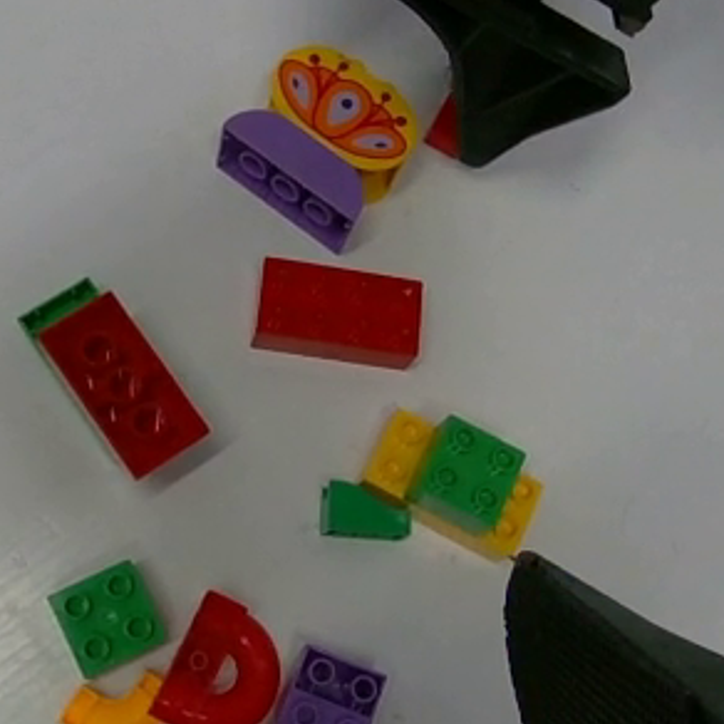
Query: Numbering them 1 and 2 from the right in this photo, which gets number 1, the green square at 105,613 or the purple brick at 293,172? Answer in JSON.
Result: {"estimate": "the purple brick"}
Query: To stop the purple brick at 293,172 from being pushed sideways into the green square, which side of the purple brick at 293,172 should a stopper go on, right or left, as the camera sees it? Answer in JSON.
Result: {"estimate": "left"}
